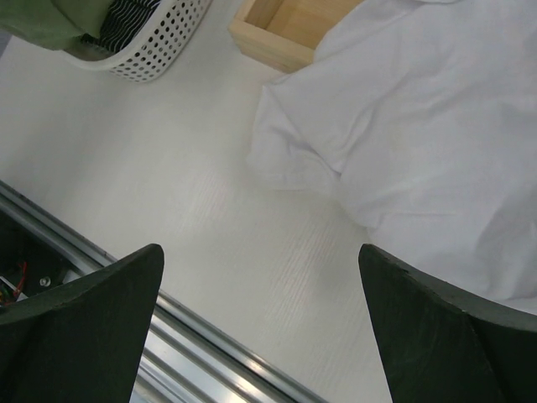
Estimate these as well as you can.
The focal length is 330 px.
Q: Hey, if I nudge the gripper 800 mm forward, are the fingertips going to end up past the white basket at (159, 42)? Write 1 for yes and 0 for no.
A: 1
Q: Are the robot's fingers to the right of the striped garment at (127, 16)? Write 1 for yes and 0 for no.
A: 1
Q: With respect to the white basket at (159, 42), what is the relative position of the striped garment at (127, 16) along the camera's left/right, up/down and forward/back axes?
A: 56 mm left, 55 mm up and 40 mm forward
